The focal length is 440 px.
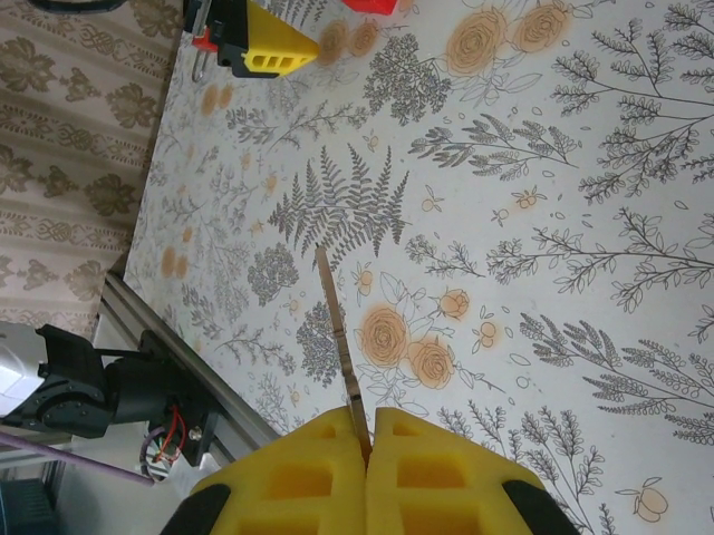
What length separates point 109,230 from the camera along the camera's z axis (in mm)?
691

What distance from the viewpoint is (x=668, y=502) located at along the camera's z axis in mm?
175

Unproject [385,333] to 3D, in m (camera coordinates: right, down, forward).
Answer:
(0.017, 0.044, 0.287)

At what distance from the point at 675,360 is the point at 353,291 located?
192mm

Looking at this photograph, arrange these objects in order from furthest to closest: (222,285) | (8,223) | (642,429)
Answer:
(8,223), (222,285), (642,429)

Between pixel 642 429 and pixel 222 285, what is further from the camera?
pixel 222 285

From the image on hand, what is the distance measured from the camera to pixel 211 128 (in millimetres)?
503

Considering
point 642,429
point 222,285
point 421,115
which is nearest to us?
point 642,429

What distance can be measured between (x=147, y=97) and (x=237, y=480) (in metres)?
0.748

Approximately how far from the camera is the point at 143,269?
0.594 meters

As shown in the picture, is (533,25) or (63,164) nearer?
(533,25)

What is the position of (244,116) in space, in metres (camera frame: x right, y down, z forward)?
(-0.120, -0.157, 0.453)

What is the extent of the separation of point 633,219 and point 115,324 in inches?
26.43

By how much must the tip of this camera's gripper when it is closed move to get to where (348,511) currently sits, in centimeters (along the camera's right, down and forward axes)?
(-0.3, -0.3, -3.6)

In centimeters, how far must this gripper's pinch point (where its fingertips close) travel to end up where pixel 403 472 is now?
2.3

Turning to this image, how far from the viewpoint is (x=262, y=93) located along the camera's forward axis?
435mm

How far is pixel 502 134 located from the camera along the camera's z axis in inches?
9.73

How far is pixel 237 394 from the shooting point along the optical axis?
398mm

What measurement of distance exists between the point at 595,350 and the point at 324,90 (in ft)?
0.938

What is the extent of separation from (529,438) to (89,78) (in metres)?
0.716

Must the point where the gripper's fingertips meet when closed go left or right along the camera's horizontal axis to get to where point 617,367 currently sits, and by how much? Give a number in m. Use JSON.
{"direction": "right", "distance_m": 0.114}

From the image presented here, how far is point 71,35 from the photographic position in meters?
0.592

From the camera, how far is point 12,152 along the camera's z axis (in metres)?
0.584

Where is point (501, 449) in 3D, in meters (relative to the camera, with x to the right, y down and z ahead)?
(0.073, 0.095, 0.224)

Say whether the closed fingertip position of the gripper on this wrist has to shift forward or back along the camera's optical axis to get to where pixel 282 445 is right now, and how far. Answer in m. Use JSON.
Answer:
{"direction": "back", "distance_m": 0.018}

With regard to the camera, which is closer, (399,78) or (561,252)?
(561,252)

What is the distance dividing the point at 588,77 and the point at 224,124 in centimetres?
38.1
